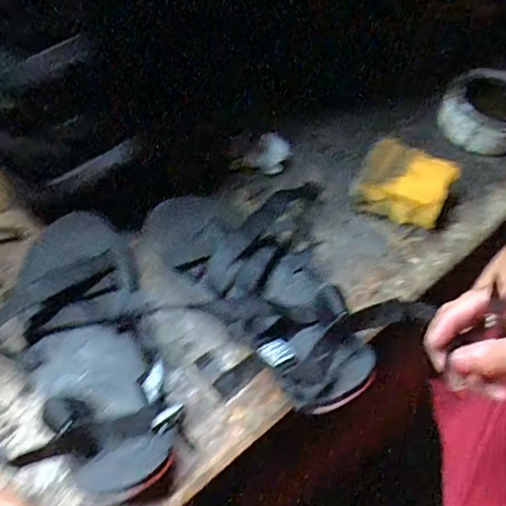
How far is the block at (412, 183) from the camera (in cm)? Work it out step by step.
Opposite edges: (360, 167), (445, 202)
Actual span ≈ 9.9 cm
Span in the image = √((445 − 360)² + (202 − 167)²) = 92 px
Focal length ≈ 520 px
Distance from the camera = focal length × actual span ÷ span in the image = 520 × 9.9 ÷ 92 = 56.0 cm
